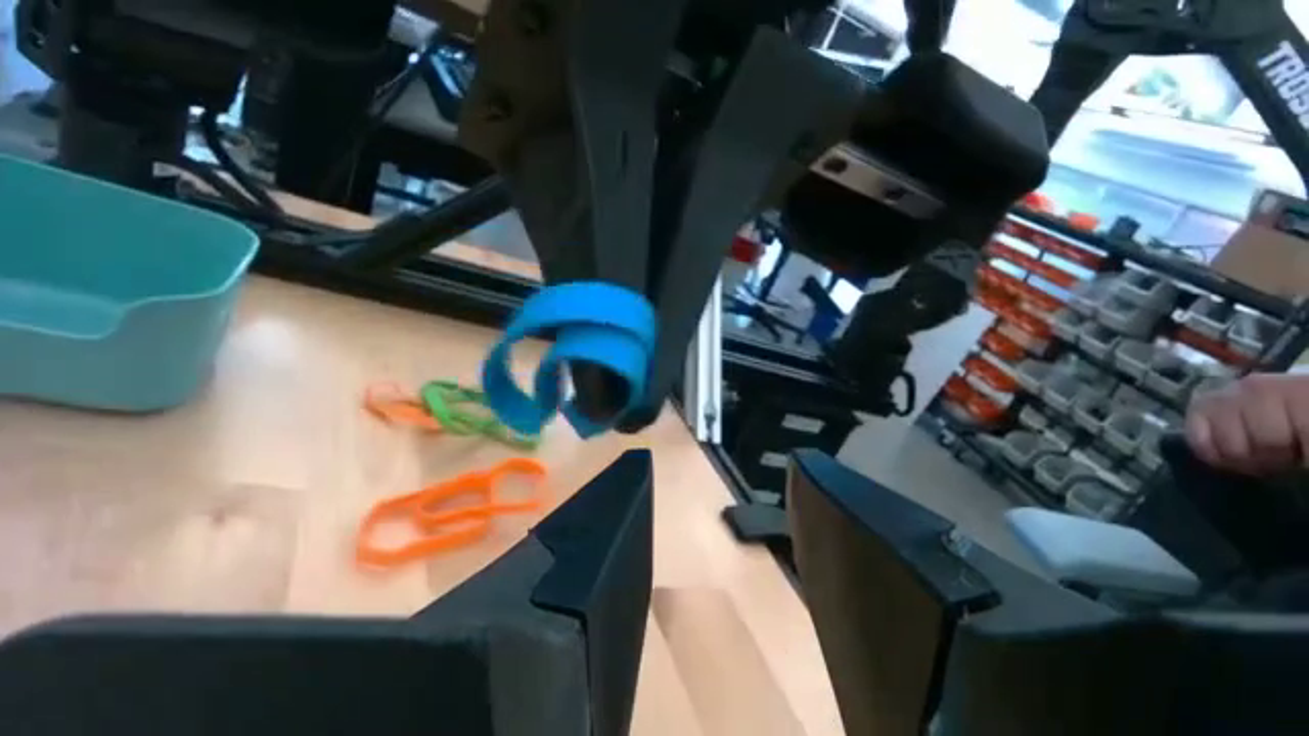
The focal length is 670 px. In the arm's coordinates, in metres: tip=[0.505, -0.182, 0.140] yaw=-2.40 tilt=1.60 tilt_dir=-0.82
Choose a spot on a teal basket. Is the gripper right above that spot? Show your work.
Teal basket: pixel (125, 264)
Spot straight below the gripper: below the image
Gap right in the image ≈ -0.243 m
Gap up in the image ≈ 0.206 m
Image right, in the arm's axes = (cos(yaw), sin(yaw)) = (cos(-2.40), sin(-2.40)) = (-0.737, -0.675)
Image up, in the arm's axes = (-sin(yaw), cos(yaw)) = (0.675, -0.737)
Move = gap right · image right + gap up · image up = -0.243 · (-0.737, -0.675) + 0.206 · (0.675, -0.737) = (0.318, 0.012) m
Target = tip + move = (0.505, -0.182) + (0.318, 0.012) = (0.823, -0.170) m
Distance to move = √(0.318² + 0.012²) = 0.318 m
Lined up (within 0.02 m)? 0.318 ≥ 0.02, so no
